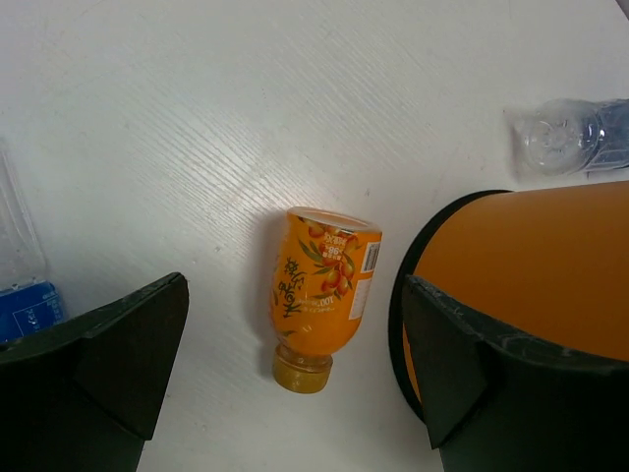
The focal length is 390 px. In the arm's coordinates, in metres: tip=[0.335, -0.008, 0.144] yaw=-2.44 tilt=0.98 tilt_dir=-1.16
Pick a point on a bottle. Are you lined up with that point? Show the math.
Bottle: at (324, 289)
Going straight down, the gripper lands at: (228, 269)
Offset right in the picture ≈ 0.043 m
Offset up in the picture ≈ -0.009 m
Picture right, in the arm's axes = (cos(yaw), sin(yaw)) = (cos(-2.44), sin(-2.44)) = (-0.764, -0.645)
Picture up, in the arm's axes = (-sin(yaw), cos(yaw)) = (0.645, -0.764)
Move = offset right * picture right + offset up * picture up = 0.043 * (-0.764, -0.645) + (-0.009) * (0.645, -0.764) = (-0.039, -0.021) m
New position = tip + move = (0.335, -0.008) + (-0.039, -0.021) = (0.296, -0.029) m
Length of the move = sqrt((-0.039)^2 + (-0.021)^2) = 0.044 m
Lined up (within 0.02 m)? 0.044 >= 0.02, so no
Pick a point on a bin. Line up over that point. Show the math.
Bin: at (531, 266)
Going straight down, the gripper lands at: (228, 269)
Offset right in the picture ≈ 0.150 m
Offset up in the picture ≈ 0.004 m
Picture right, in the arm's axes = (cos(yaw), sin(yaw)) = (cos(-2.44), sin(-2.44)) = (-0.764, -0.645)
Picture up, in the arm's axes = (-sin(yaw), cos(yaw)) = (0.645, -0.764)
Move = offset right * picture right + offset up * picture up = 0.150 * (-0.764, -0.645) + 0.004 * (0.645, -0.764) = (-0.112, -0.100) m
New position = tip + move = (0.335, -0.008) + (-0.112, -0.100) = (0.223, -0.108) m
Length of the move = sqrt((-0.112)^2 + (-0.100)^2) = 0.150 m
Lined up to begin with (within 0.02 m)? 0.150 >= 0.02, so no
